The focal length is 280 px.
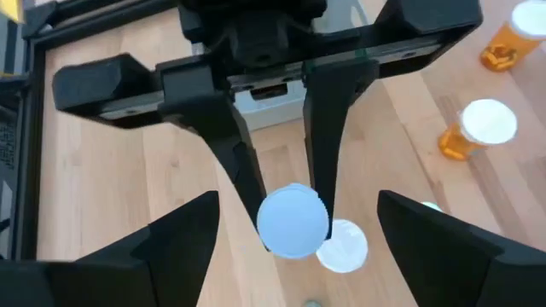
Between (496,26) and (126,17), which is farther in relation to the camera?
(126,17)

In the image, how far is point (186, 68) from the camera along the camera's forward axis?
0.388 ft

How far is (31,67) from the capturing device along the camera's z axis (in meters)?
0.43

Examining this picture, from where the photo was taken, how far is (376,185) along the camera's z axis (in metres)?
0.31

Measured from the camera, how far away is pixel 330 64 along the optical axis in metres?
0.12

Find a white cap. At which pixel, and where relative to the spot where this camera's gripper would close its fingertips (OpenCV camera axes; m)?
(343, 247), offset (0.049, 0.060, 0.128)

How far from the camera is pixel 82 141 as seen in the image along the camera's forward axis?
1.287ft

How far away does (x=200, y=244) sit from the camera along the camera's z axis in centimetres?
8.7

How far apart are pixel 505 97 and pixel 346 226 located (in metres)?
0.26

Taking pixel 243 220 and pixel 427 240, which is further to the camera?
pixel 243 220

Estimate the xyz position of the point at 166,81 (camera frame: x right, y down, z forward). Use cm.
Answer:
(-4.6, -3.2, 11.8)

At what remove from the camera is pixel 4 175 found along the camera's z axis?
38.6cm

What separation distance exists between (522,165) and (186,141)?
0.39 m

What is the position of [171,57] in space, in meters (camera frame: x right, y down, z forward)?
(-0.157, -0.149, 0.414)

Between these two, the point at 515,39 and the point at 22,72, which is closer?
the point at 515,39

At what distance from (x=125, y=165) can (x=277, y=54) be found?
32.8 cm

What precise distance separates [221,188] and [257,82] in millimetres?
225

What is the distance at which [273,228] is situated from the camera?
0.331 feet
